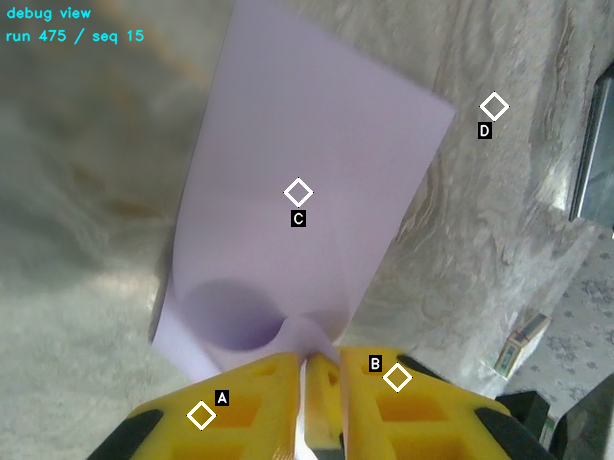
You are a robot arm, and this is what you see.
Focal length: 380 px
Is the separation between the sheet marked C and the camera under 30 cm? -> Yep
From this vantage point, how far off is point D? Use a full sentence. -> Point D lies at roughly 18.5 cm from the camera.
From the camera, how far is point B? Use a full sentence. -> The z-distance from the camera to point B is 7.4 cm.
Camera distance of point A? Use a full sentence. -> Point A appears at a camera distance of 6.6 cm.
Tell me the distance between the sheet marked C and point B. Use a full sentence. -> From the sheet marked C to point B it is 6.9 cm.
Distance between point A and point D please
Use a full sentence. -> The segment joining point A and point D has a length of 18.8 cm.
